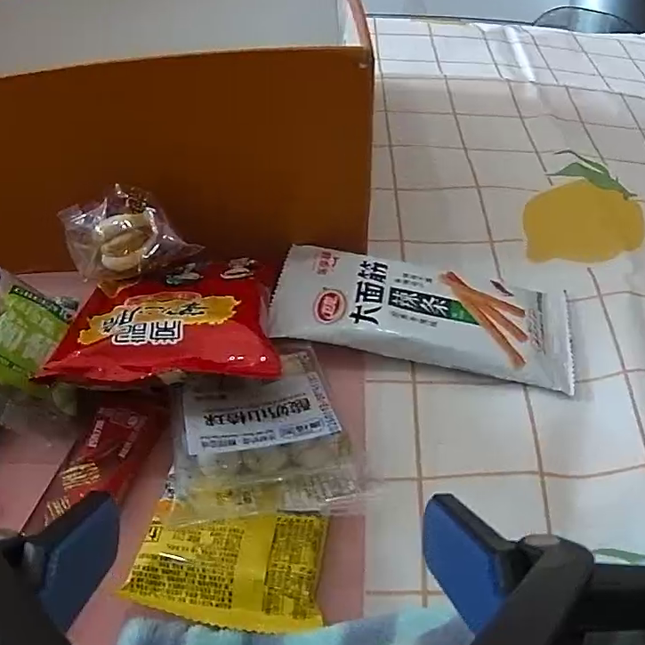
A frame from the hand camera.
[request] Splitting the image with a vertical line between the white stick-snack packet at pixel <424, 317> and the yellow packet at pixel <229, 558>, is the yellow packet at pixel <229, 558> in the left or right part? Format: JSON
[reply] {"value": "left"}
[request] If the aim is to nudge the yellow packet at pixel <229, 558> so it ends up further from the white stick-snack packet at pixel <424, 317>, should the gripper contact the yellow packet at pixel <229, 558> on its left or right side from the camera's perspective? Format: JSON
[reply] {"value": "right"}
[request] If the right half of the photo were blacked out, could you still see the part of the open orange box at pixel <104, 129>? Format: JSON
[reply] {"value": "yes"}
